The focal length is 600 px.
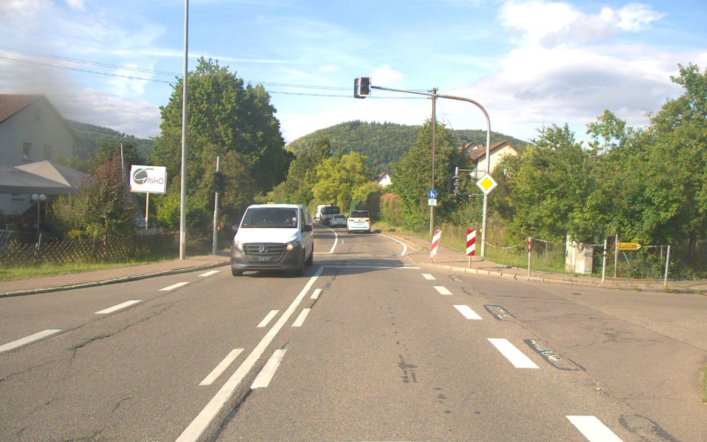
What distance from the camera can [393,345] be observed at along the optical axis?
733 centimetres

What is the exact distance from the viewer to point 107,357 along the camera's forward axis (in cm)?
677

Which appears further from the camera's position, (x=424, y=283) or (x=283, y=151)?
(x=283, y=151)

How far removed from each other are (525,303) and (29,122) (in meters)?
42.5

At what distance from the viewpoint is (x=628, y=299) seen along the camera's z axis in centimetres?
1289

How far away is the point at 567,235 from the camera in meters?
20.7

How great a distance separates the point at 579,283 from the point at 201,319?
35.8 ft

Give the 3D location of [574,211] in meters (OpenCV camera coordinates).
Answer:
(6.94, -0.28, 18.94)

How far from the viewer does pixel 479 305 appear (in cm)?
1076

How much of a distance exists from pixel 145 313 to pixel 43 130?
40896mm

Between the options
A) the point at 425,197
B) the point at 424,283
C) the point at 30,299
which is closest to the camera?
the point at 30,299

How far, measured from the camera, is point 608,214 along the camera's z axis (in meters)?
18.9

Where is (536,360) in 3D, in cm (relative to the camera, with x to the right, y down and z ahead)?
(197, 144, 652)

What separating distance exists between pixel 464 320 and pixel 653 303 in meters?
5.66

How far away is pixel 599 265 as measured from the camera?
61.9 ft

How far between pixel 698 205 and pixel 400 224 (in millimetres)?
41407

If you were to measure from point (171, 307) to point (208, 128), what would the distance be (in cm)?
5214

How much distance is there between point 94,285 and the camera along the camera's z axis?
13.9 meters

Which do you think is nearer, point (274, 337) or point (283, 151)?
point (274, 337)

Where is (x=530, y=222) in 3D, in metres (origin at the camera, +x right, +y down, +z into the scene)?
(7.15, 0.04, 24.27)

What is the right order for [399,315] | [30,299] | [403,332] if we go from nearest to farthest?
[403,332], [399,315], [30,299]

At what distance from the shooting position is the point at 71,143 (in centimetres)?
4812

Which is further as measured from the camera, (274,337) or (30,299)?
(30,299)
